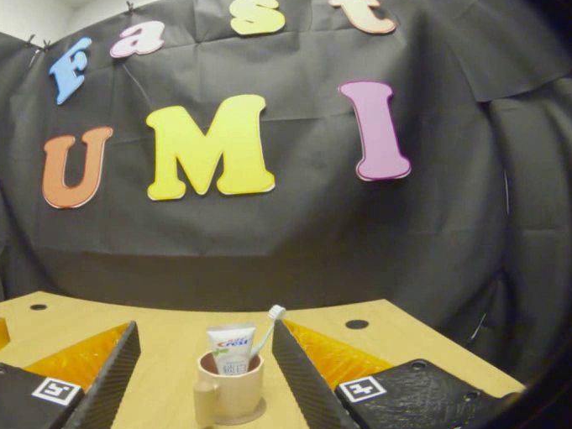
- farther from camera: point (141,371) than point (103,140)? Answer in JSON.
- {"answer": false}
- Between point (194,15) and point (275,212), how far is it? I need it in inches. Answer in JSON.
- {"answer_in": 37.3}
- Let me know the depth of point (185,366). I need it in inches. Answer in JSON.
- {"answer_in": 15.0}
